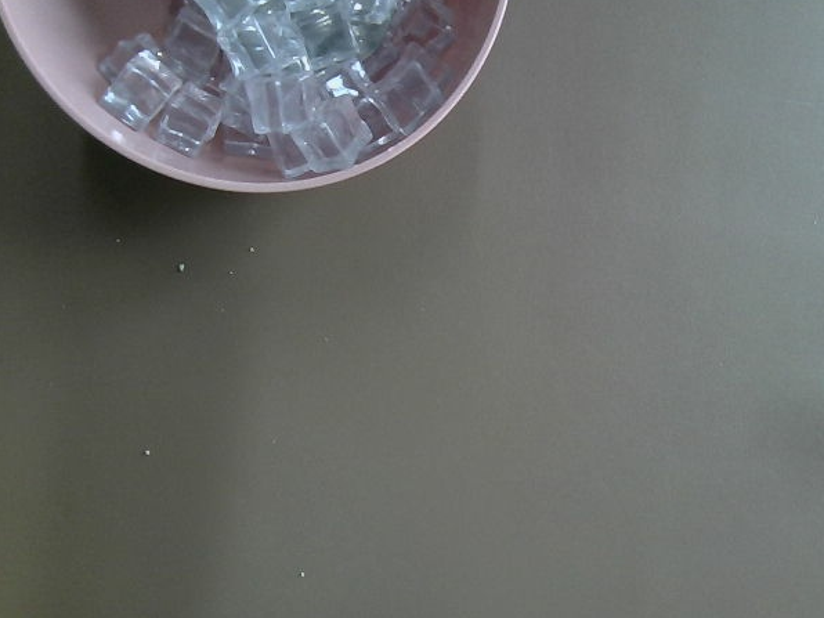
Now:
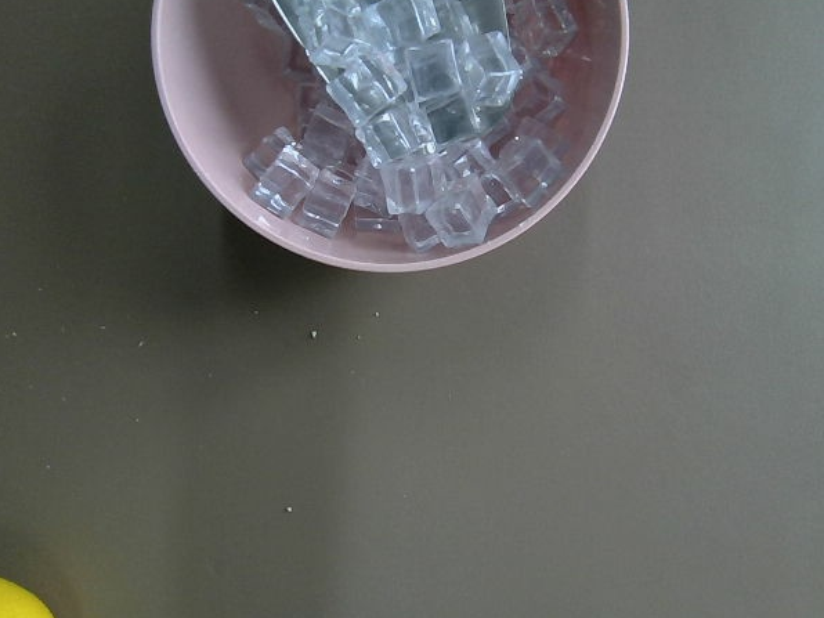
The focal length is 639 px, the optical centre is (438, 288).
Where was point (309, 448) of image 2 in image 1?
[173, 389]
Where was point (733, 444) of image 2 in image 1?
[610, 396]
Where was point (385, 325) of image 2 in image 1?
[260, 262]
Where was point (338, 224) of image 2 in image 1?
[200, 143]
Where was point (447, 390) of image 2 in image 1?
[324, 333]
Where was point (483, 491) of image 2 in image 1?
[357, 438]
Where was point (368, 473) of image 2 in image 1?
[237, 417]
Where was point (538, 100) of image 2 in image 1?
[427, 27]
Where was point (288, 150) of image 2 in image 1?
[146, 55]
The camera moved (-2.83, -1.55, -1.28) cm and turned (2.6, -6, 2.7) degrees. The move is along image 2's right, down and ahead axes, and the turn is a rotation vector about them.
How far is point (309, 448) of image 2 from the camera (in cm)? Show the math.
Match in image 1: (173, 389)
Lens distortion: small
Corrected for the turn = (173, 389) rotated by (-2.6, 6, -2.7) degrees = (252, 425)
Disparity in x = 252 − 309 = -57 px
Pixels from centre = 252 − 438 = -186 px
Depth = (focal length × move right − pixels from centre × move ahead) ÷ disparity = (639 × (-2.83) − (-186) × (-1.28)) ÷ (-57) = (-1808.37 − 238.08) ÷ (-57) = -2046.45 ÷ (-57) = 35.9 cm
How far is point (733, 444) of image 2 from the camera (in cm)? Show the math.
Match in image 1: (610, 396)
Lens distortion: small
Corrected for the turn = (610, 396) rotated by (-2.6, 6, -2.7) degrees = (692, 420)
Disparity in x = 692 − 733 = -41 px
Pixels from centre = 692 − 438 = 254 px
Depth = (focal length × move right − pixels from centre × move ahead) ÷ disparity = (639 × (-2.83) − 254 × (-1.28)) ÷ (-41) = (-1808.37 − (-325.12)) ÷ (-41) = -1483.25 ÷ (-41) = 36.2 cm
